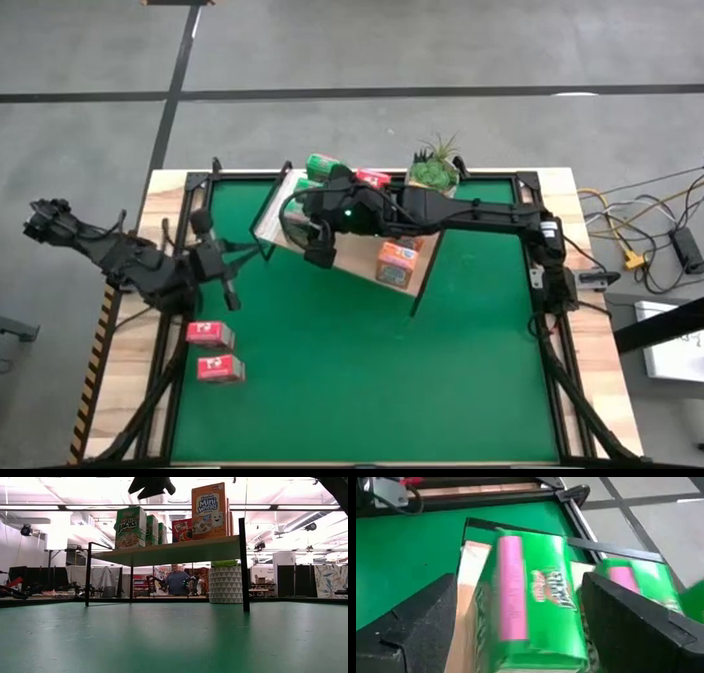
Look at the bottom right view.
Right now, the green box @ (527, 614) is 0.03m from the gripper tips.
